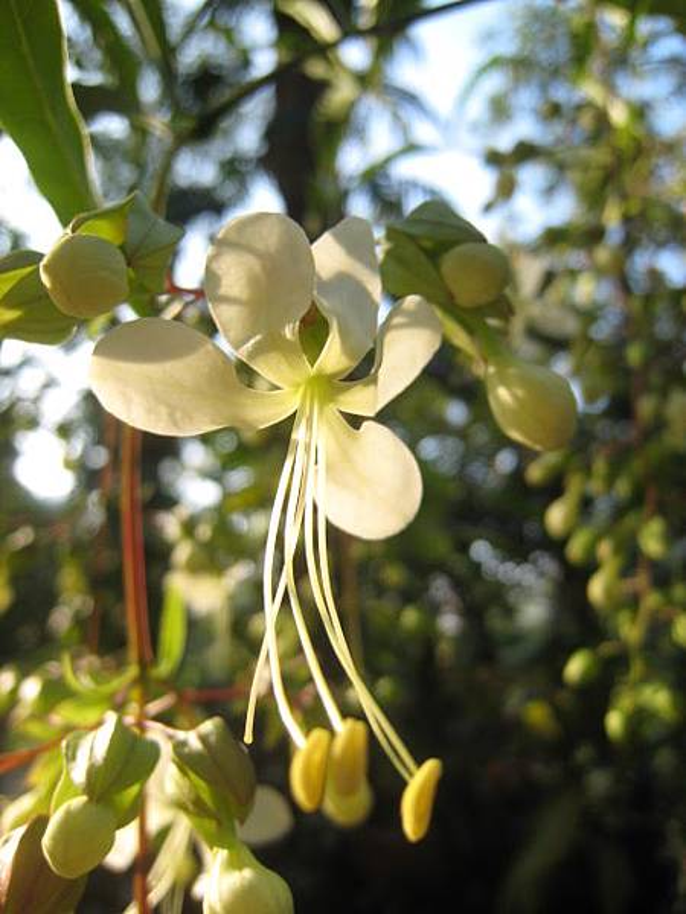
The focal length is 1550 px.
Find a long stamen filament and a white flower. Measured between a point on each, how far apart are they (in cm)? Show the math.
Long stamen filament: pixel (333, 617), depth ≈ 12.2 cm
White flower: pixel (302, 387), depth ≈ 13.0 cm
Gap across the image ≈ 1.9 cm
Depth gap = 13.0 - 12.2 = 0.8 cm
Total distance = √(gap across the image² + depth gap²) = √(1.9² + 0.8²) = 2.1 cm
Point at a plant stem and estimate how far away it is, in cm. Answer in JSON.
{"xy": [134, 550], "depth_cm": 14.8}
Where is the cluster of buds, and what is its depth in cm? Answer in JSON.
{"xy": [479, 320], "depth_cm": 13.3}
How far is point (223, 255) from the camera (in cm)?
11.5
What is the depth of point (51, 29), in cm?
12.3
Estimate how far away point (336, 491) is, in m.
0.133
